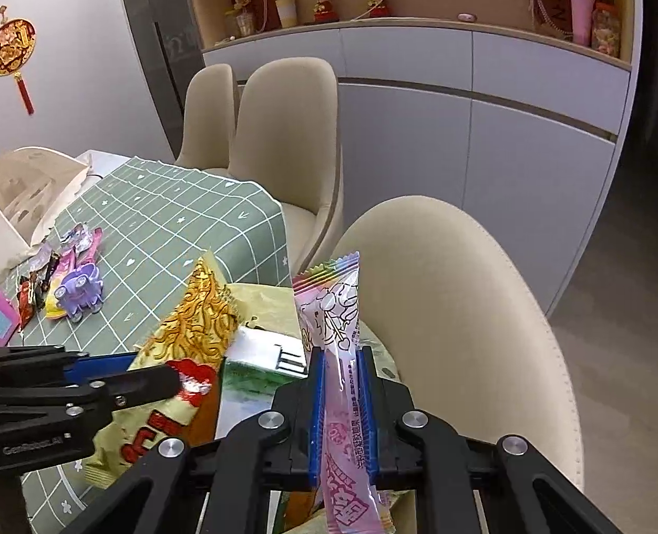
What distance is point (x=453, y=390) from the camera at? 15.2 centimeters
Is point (x=246, y=49) or point (x=504, y=264) the nearer one? point (x=504, y=264)
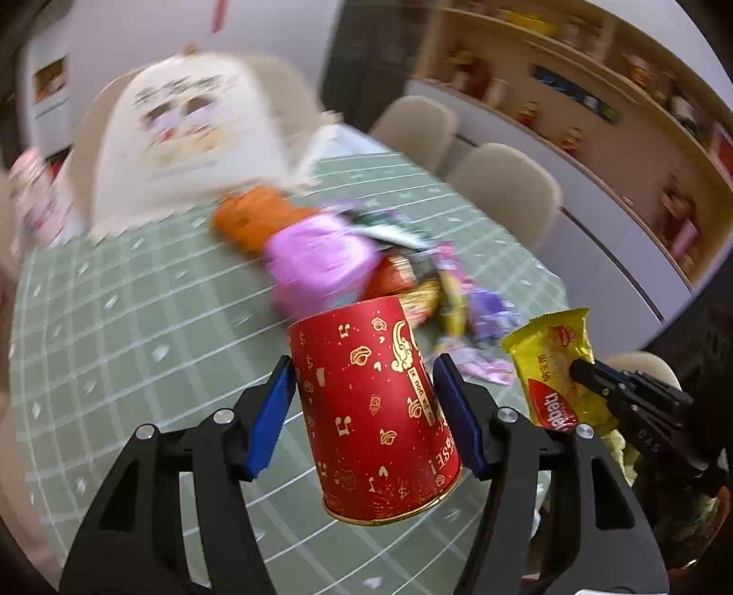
What distance is point (x=346, y=104) from the camera at? 158.8 centimeters
Is point (x=443, y=258) or point (x=559, y=365) the nearer one? point (x=559, y=365)
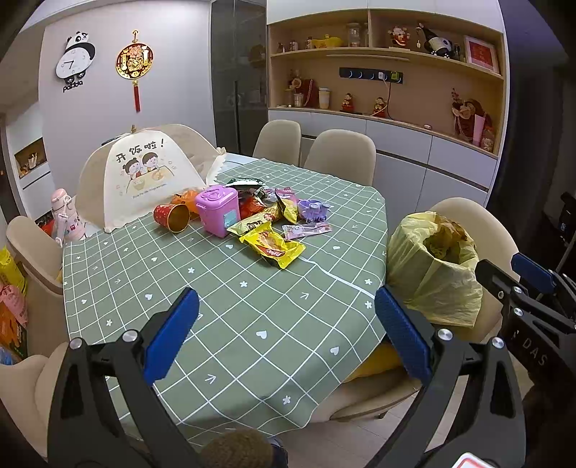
What distance is point (x=303, y=291) from the camera at? 36.5 centimeters
Is point (x=234, y=77) or point (x=153, y=253) the nearer one? point (x=153, y=253)
